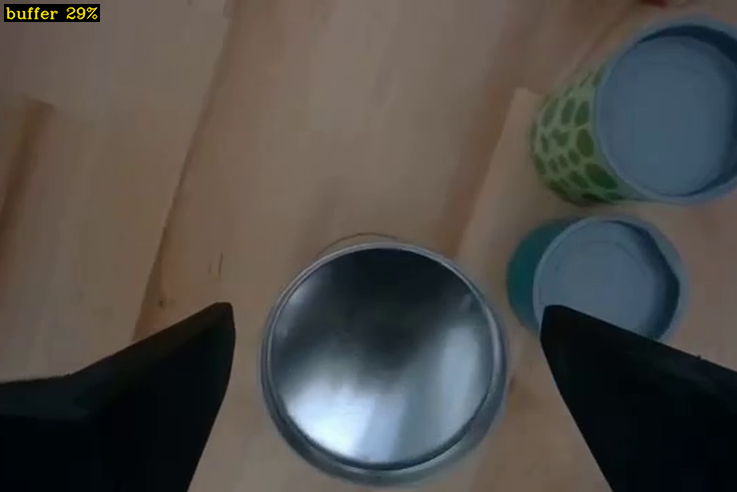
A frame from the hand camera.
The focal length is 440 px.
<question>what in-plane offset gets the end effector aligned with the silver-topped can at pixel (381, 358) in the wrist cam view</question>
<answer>left: 0.003 m, down: 0.012 m</answer>
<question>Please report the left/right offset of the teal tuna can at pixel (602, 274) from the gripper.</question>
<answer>right: 0.097 m</answer>
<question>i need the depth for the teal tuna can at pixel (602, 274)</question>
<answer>0.192 m</answer>
